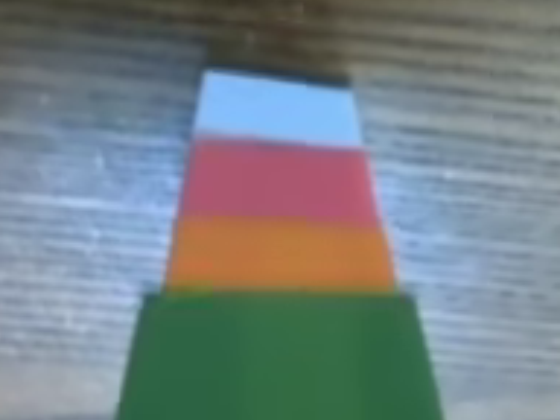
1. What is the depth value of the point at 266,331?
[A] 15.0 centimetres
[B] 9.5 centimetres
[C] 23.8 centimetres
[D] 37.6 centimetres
B
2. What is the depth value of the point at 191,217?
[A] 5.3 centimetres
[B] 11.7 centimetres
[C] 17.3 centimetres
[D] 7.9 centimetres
B
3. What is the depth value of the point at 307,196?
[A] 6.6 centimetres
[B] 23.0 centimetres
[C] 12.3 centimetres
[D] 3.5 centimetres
C
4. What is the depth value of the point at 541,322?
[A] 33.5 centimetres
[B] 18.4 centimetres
B
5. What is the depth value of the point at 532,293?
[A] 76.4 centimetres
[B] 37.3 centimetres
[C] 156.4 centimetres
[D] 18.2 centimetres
D
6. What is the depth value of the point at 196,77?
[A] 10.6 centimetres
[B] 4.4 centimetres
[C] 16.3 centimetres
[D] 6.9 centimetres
C
